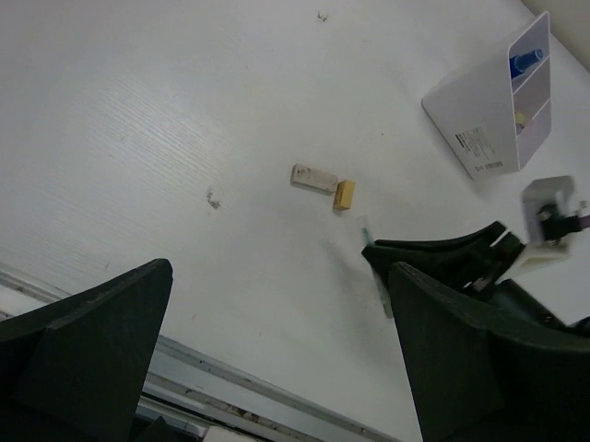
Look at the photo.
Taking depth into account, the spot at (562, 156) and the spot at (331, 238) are 0.453 m apart.
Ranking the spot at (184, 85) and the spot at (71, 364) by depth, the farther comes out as the spot at (184, 85).
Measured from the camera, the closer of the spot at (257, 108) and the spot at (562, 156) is the spot at (257, 108).
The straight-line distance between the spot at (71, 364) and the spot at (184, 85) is 0.346 m.
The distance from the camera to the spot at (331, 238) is 0.419 m.
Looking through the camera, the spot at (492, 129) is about 0.433 m away.
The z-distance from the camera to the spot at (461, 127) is 0.465 m.
